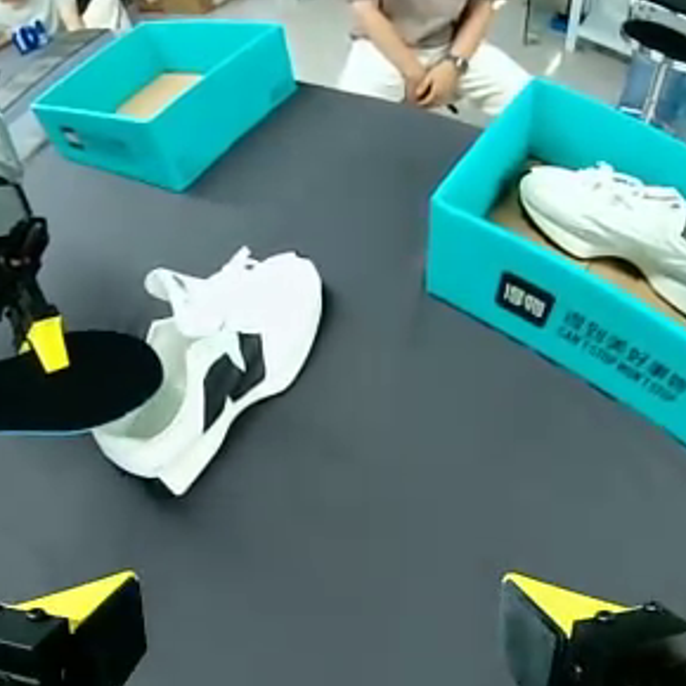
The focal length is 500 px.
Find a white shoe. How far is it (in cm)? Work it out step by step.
Position in the image: (235, 339)
Endpoints: (168, 488), (250, 254)
Size in the image = √((250 − 168)² + (488 − 254)²) = 248 px
Actual size ≈ 24.9 cm
Distance = focal length × actual size / size in the image = 500 × 24.9 / 248 = 50.2 cm
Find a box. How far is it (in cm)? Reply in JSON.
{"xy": [162, 145], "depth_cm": 58.7}
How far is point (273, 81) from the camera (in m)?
0.683
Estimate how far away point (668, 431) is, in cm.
43.2
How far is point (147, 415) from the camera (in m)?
0.446
